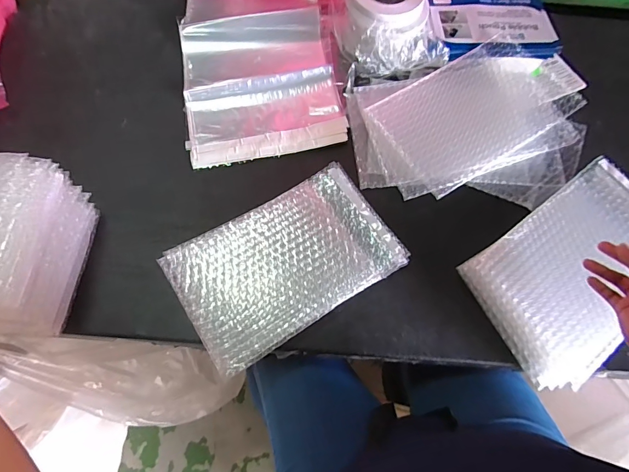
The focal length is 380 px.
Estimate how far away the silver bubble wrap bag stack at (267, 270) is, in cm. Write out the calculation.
Endpoints: (189, 320), (373, 209)
Physical span ≈ 30.6 cm
Span in the image = √((373 - 189)² + (320 - 209)²) = 215 px
Depth = focal length × physical span / span in the image = 380 × 30.6 / 215 = 54.1 cm
